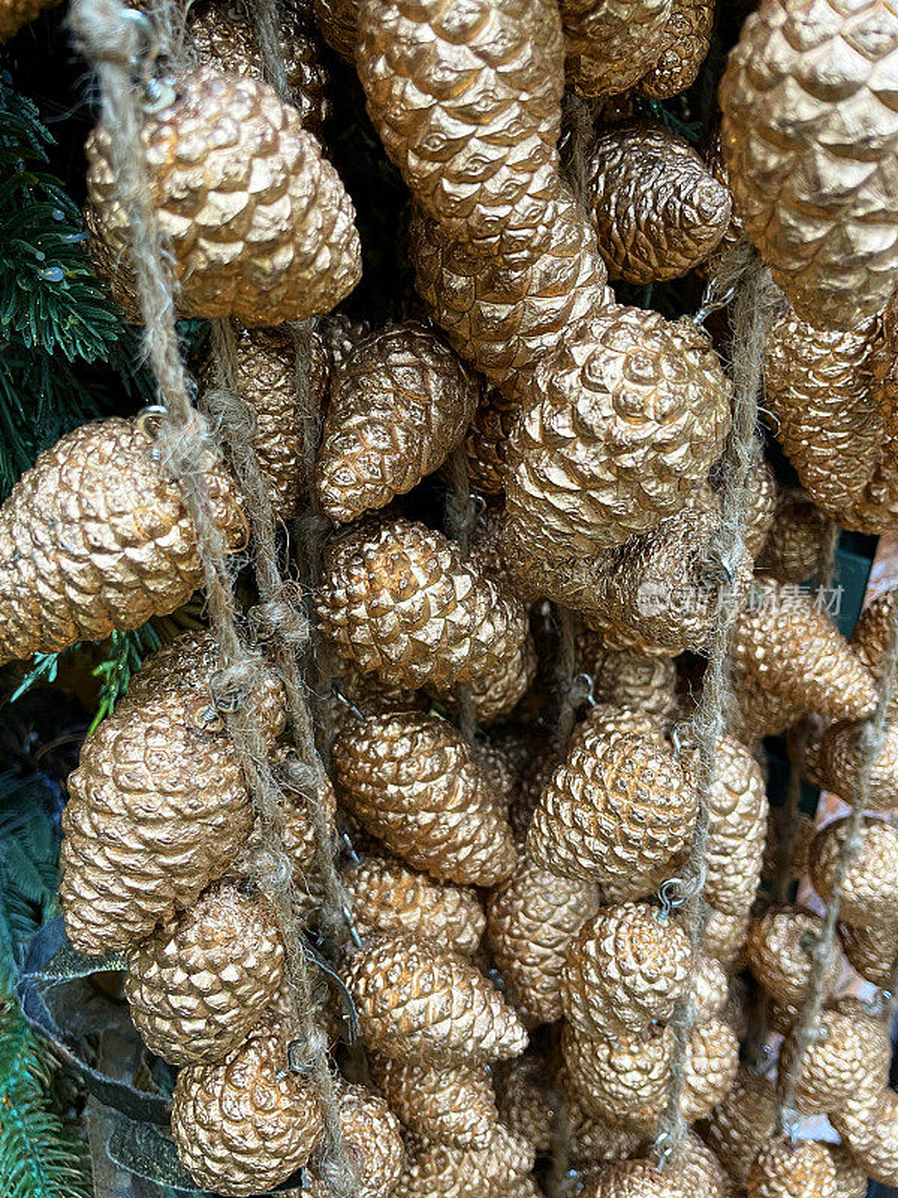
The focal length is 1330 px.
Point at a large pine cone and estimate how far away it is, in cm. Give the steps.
Position in the image: (234, 204)
Endpoints: (144, 120), (338, 300)
Apparent span = √((338 - 144)² + (300 - 120)²) = 265 px
True span ≈ 8.0 cm
Distance from the camera = focal length · true span / apparent span = 1330 · 8.0 / 265 = 40.2 cm
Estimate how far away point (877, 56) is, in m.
0.39
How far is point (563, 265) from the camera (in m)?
0.46
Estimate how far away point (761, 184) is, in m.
0.40
